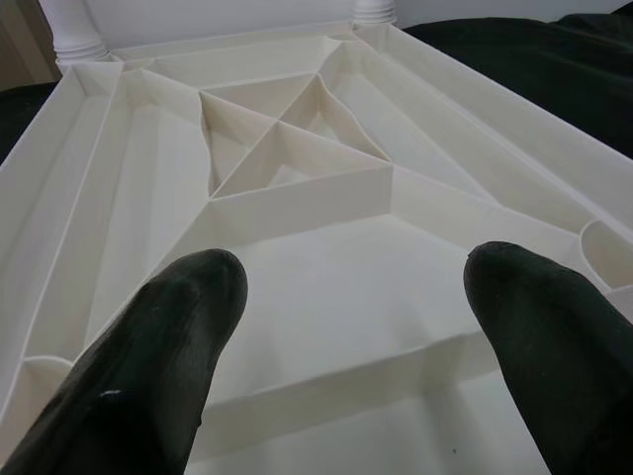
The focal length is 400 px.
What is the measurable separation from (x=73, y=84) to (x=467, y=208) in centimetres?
35.5

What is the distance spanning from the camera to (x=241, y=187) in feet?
0.72

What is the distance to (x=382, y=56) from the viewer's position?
1.179 feet

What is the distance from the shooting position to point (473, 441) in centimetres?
12.8

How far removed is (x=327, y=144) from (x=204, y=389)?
0.617 feet

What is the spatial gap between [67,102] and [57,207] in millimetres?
155

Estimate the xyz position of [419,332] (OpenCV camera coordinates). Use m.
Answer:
(0.039, 0.038, 0.159)

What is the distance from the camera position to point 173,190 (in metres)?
0.24

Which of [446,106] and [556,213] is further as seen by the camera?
[446,106]

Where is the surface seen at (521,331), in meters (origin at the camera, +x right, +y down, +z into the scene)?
(0.039, 0.019, 0.078)

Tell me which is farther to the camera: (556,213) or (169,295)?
(556,213)

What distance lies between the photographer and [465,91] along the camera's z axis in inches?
11.89

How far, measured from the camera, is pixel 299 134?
25.3 centimetres

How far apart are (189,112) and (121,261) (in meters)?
0.15

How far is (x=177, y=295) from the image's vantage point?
7.2 cm

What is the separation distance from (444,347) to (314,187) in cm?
10.4

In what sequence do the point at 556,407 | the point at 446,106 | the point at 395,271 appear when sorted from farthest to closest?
the point at 446,106
the point at 395,271
the point at 556,407

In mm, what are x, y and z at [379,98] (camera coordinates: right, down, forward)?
(49, -116, 338)

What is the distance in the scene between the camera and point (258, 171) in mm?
235

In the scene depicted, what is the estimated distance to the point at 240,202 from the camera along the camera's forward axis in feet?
0.65

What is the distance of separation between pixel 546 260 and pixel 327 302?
0.342ft

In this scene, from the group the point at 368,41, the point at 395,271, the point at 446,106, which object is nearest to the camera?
the point at 395,271
